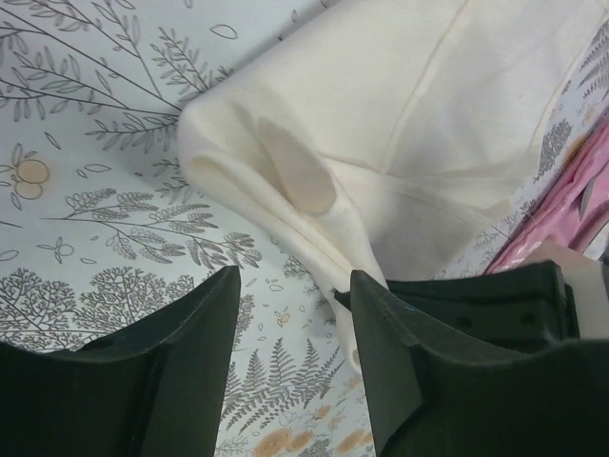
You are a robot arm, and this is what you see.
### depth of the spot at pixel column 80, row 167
It's about 14.7 cm away.

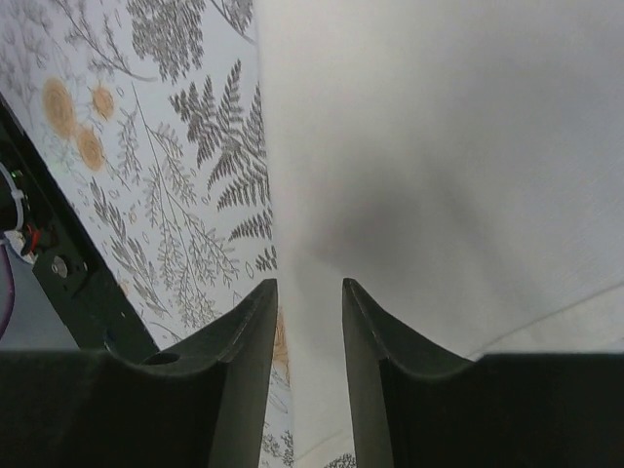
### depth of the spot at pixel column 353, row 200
It's about 16.4 cm away.

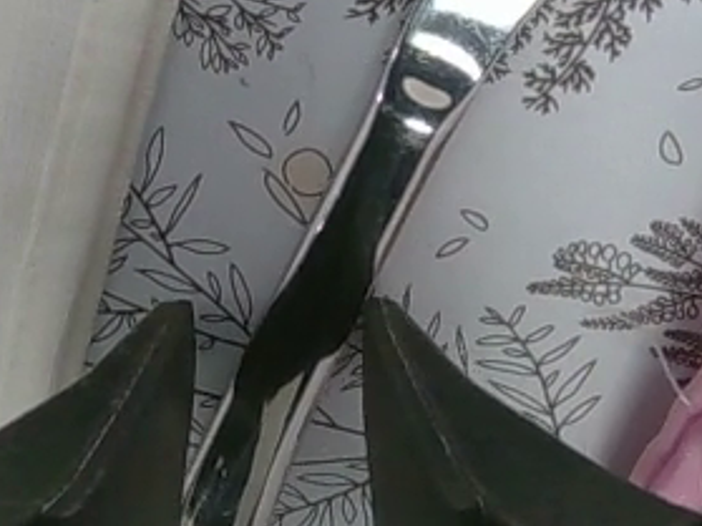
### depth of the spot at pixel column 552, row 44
It's about 13.8 cm away.

